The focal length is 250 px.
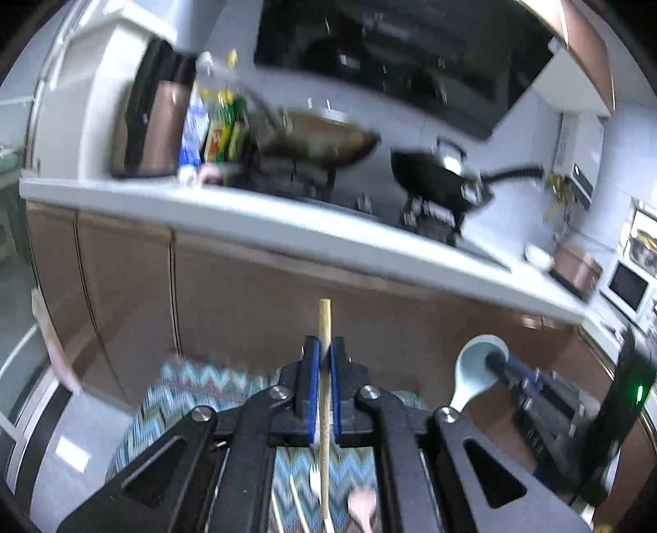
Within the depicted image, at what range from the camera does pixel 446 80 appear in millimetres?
559

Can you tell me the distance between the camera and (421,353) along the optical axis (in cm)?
47.7

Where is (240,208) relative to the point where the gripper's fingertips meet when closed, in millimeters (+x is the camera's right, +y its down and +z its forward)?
(-113, -125, 187)

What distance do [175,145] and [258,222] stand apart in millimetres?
266

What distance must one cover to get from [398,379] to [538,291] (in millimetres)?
410

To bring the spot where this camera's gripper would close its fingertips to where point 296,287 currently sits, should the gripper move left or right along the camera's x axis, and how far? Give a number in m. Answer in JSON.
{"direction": "left", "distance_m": 0.043}

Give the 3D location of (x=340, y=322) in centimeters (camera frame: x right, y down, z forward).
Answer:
(2.6, 7.8, 42.1)

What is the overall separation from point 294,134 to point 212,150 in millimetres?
281

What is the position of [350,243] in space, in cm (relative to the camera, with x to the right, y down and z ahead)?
(3.4, -4.5, 34.6)

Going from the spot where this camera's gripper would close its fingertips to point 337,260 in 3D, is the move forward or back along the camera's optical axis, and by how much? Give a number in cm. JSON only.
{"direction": "forward", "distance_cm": 22.9}

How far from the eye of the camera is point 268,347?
44.3 centimetres

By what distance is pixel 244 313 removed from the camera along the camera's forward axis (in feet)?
1.32

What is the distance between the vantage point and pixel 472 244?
60.7 centimetres

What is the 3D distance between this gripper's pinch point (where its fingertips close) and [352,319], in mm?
294

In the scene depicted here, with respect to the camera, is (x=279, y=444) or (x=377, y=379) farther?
(x=377, y=379)

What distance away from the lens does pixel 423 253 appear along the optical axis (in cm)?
36.7

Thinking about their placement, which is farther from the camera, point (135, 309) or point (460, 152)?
point (460, 152)

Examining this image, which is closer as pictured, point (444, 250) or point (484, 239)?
point (444, 250)

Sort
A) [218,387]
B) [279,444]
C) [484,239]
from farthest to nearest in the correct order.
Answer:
[484,239] > [218,387] > [279,444]

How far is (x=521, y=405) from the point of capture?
0.392 feet

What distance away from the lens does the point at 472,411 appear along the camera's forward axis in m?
0.62

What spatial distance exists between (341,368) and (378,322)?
342 mm

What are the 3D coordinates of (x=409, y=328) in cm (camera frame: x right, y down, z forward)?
(15.5, 9.6, 43.9)

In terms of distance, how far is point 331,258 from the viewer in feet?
1.17

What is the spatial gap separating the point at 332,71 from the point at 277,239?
67.2 cm

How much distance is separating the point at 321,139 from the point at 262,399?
493mm

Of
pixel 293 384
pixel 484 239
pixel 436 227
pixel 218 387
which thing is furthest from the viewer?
pixel 484 239
